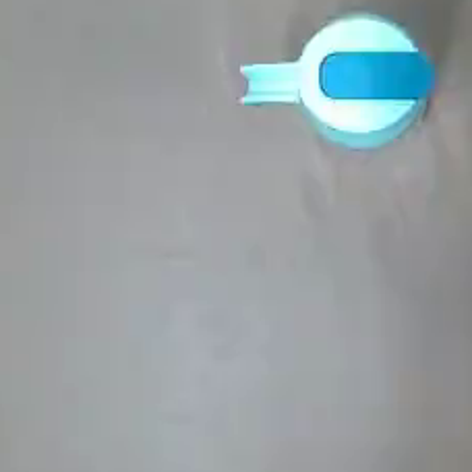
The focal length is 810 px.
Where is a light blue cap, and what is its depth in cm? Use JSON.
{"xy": [361, 77], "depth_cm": 38.2}
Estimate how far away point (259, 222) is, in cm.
59.2
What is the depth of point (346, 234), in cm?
59.0
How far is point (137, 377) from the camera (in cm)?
62.1
